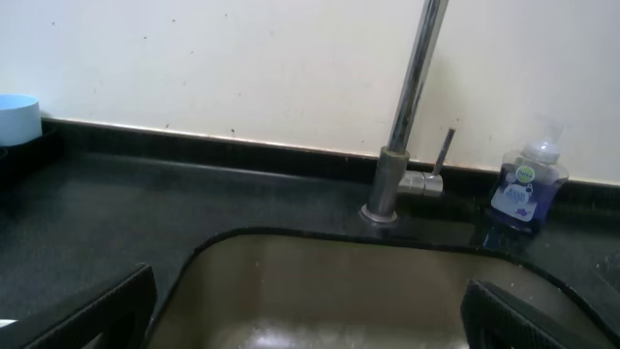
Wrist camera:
The longest measurement of the soap bottle is around 5.3 inches.
The camera is separated from the soap bottle by 16.8 inches.
By my estimate, the faucet is 16.3 inches from the camera.
The faucet at (394, 180) and the soap bottle at (533, 177) are 7.6 inches apart.
